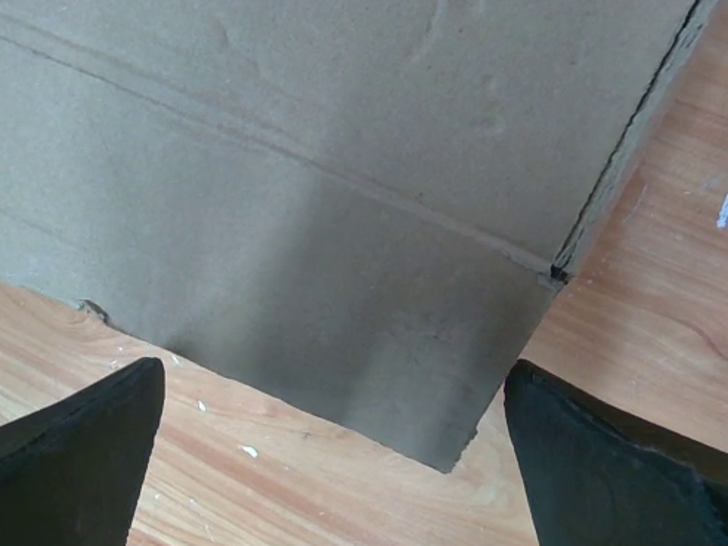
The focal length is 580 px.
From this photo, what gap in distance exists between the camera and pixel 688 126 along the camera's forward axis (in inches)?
6.48

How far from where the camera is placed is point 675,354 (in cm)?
18.0

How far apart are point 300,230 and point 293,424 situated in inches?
4.46

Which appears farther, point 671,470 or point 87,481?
point 87,481

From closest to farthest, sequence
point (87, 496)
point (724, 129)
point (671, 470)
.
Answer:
point (671, 470) → point (87, 496) → point (724, 129)

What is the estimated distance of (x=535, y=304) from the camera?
0.397ft

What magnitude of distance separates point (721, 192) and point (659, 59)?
81 millimetres

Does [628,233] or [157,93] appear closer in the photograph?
[157,93]

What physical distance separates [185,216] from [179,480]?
0.150 meters

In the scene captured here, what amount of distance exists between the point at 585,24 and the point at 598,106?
0.015 metres

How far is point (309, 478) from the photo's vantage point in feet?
0.727

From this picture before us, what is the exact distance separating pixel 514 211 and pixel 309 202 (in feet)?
0.140

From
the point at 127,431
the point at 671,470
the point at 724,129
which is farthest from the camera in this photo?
the point at 724,129

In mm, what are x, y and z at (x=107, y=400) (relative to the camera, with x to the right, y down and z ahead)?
(-51, 26, 111)

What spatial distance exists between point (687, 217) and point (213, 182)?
13.4 centimetres

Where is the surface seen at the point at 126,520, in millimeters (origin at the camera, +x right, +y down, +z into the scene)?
(-52, 55, 121)

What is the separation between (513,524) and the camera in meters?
0.207

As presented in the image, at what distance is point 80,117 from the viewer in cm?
13.0

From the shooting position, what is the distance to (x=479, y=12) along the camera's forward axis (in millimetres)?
109

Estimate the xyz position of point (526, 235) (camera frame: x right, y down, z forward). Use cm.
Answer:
(3.2, -0.7, 11.7)

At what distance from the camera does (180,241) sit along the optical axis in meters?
0.133

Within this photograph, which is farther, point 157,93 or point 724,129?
point 724,129

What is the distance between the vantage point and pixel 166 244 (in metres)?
0.134
